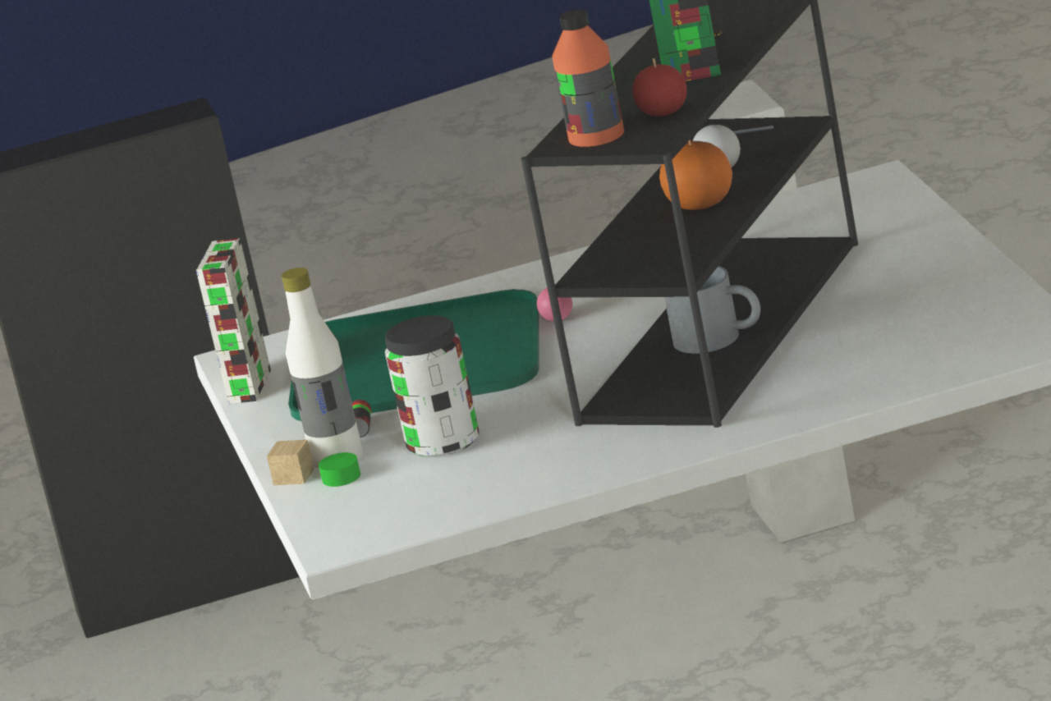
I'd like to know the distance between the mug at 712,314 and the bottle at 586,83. Approx. 1.2 feet
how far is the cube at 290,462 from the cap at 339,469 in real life Approx. 0.2 feet
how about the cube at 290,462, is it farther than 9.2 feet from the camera Yes
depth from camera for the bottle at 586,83 Approx. 14.0 feet
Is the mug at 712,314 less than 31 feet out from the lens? Yes
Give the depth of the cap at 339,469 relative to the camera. Approx. 14.4 feet
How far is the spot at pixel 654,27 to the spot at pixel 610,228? Approx. 0.8 feet
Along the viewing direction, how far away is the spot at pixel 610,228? Approx. 14.7 feet
